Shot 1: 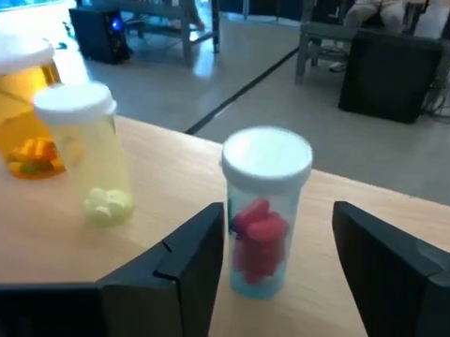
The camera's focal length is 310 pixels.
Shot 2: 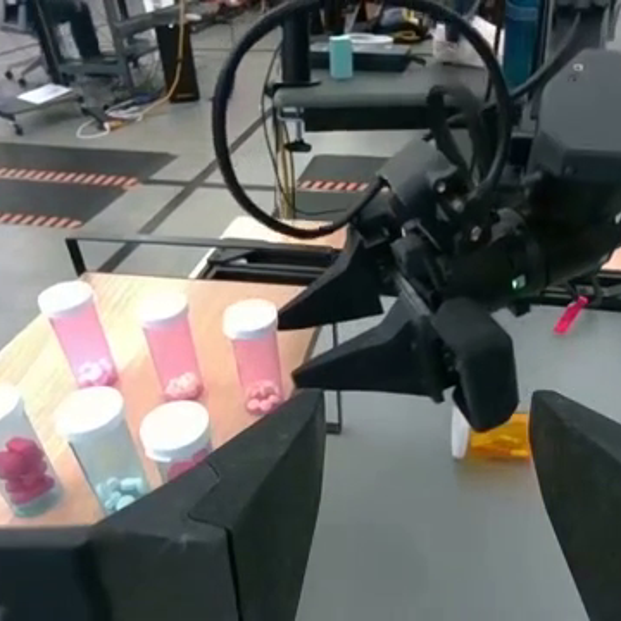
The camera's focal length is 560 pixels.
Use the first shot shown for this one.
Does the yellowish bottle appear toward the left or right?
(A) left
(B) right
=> A
